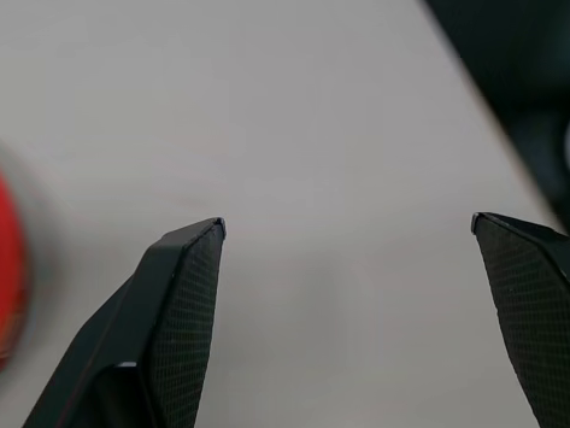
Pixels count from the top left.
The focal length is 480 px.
What's the 3D distance the spot at pixel (548, 240) to the spot at pixel (538, 115)? Tell me briefly.
Answer:
~30.5 inches
At what distance from the camera does the spot at pixel (497, 151) appear? Tell me briefly.
Answer:
11.5 inches.
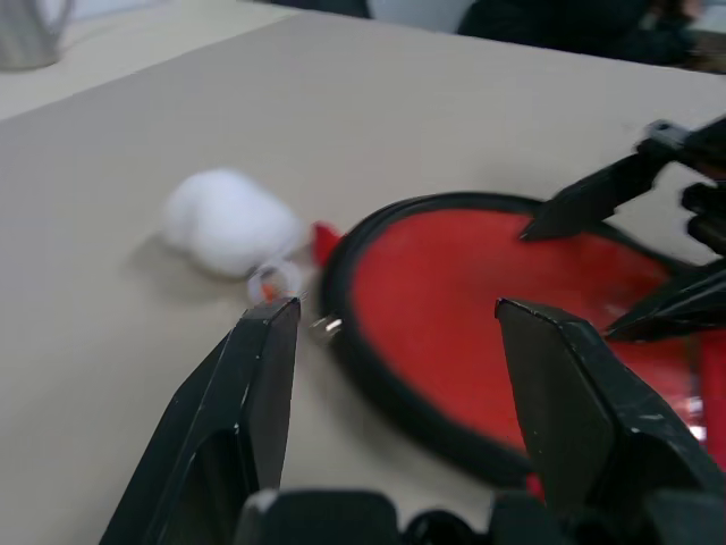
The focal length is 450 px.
What's the 3D distance the spot at pixel (523, 376) to the spot at pixel (318, 388)? Tell me briefly.
Answer:
~3.8 inches
At what distance from the camera does the spot at pixel (597, 259) appear? Tell me briefly.
Answer:
8.8 inches.
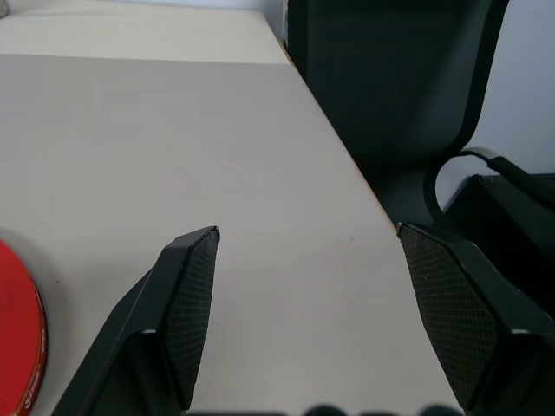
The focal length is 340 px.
What's the 3D distance the spot at pixel (80, 321) to the spot at pixel (494, 61)? Tell me briefly.
Answer:
~35.9 inches
At what distance from the camera does the spot at pixel (80, 321) appear? Tell me briefly.
Answer:
7.6 inches.
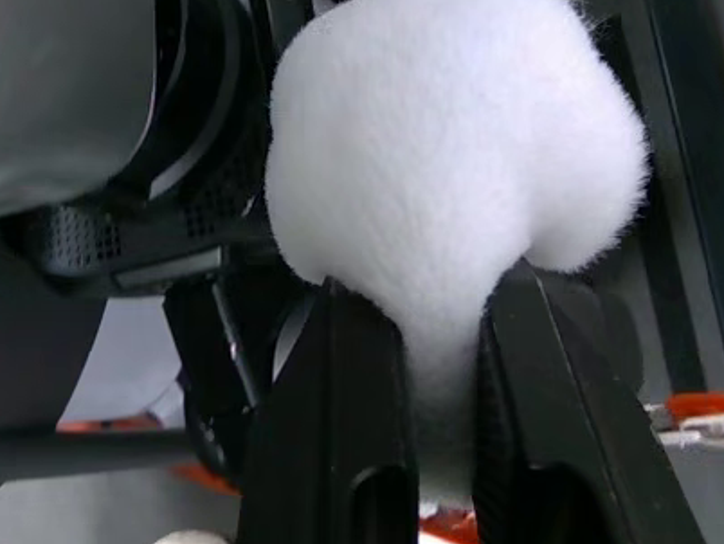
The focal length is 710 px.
What's the 3D distance the spot at pixel (598, 164) to the spot at pixel (512, 182)? Tell me briefly.
Answer:
~0.5 inches
At what distance from the camera does the spot at pixel (272, 206) appear? Tell me briefly.
Answer:
3.3 inches.
